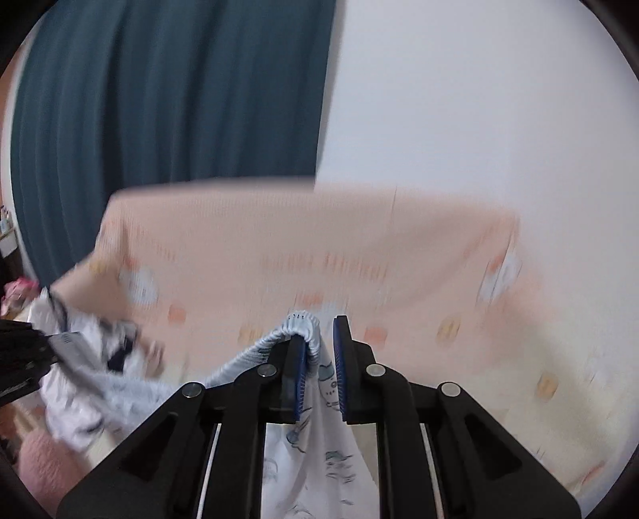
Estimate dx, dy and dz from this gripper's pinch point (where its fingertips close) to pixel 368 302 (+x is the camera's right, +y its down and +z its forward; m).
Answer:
(0.136, 0.061, 0.544)

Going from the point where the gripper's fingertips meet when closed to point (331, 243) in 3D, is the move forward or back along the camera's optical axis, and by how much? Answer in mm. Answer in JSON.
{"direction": "forward", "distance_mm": 486}

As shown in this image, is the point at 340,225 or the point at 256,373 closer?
the point at 256,373

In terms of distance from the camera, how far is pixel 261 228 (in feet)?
1.966

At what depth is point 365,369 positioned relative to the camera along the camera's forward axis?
0.269 ft

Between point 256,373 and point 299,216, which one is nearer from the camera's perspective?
point 256,373

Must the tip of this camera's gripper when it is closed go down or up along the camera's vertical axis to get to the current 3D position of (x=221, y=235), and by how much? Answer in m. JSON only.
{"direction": "up", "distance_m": 0.118}

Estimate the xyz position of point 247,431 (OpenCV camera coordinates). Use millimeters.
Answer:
(-20, 45, 55)

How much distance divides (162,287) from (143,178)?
0.380 metres

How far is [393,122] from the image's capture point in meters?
0.589

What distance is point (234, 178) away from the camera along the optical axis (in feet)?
2.171

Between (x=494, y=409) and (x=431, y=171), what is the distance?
0.691 m

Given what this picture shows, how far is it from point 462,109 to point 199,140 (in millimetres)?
812

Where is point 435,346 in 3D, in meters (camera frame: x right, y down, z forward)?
(0.347, 0.237, 0.650)

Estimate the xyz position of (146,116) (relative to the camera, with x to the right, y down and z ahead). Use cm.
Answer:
(-57.8, -50.3, 55.3)

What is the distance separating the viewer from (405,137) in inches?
23.81

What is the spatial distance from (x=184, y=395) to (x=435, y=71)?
0.871m

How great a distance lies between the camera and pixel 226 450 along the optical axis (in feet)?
0.155

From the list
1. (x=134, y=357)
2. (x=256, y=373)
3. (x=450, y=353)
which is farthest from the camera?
(x=450, y=353)

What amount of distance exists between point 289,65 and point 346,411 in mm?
780

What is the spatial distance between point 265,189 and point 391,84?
1.574ft

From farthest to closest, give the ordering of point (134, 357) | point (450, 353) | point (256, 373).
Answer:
1. point (450, 353)
2. point (134, 357)
3. point (256, 373)

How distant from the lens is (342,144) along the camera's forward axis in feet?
2.042

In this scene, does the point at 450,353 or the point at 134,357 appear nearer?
the point at 134,357

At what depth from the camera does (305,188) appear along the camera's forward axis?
0.580m

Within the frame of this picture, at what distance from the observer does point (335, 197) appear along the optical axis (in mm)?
578

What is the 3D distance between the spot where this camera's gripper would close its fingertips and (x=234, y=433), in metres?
0.080
